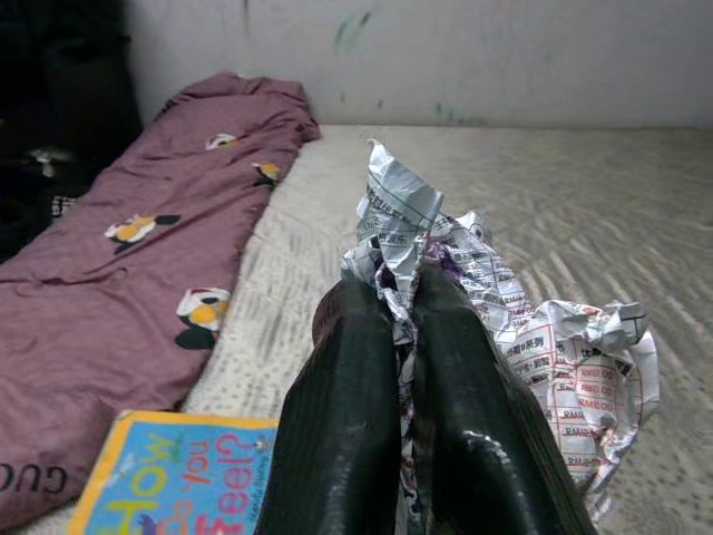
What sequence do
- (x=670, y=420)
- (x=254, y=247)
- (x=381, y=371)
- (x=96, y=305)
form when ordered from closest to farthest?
(x=381, y=371), (x=670, y=420), (x=96, y=305), (x=254, y=247)

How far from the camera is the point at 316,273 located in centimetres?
76.4

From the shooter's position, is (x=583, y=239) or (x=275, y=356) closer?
(x=275, y=356)

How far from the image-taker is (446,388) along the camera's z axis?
0.203ft

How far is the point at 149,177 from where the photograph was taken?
1024 mm

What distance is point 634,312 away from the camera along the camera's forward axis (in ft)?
0.32

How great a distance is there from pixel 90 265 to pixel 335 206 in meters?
0.47

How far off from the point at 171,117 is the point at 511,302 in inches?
52.74

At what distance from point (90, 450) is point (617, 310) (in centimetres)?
51.1

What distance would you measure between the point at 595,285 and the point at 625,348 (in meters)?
0.72

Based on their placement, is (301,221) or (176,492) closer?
(176,492)

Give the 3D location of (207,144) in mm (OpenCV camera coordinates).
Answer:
(-384, -312, 1183)

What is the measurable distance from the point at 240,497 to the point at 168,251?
476 mm

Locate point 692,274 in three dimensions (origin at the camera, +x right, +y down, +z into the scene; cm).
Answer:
(56.6, 1.7, 76.4)

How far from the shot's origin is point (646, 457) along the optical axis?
18.89 inches

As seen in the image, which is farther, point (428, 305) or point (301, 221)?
point (301, 221)

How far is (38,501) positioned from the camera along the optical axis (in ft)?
1.38

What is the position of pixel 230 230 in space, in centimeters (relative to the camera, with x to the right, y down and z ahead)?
(-23.2, -6.3, 84.5)

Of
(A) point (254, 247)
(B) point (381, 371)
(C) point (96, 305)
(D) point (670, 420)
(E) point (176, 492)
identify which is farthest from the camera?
(A) point (254, 247)

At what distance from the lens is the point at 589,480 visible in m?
0.09

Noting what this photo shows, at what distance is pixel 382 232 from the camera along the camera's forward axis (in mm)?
83

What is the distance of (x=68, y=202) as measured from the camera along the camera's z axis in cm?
120.9

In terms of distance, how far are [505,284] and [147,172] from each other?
42.80 inches
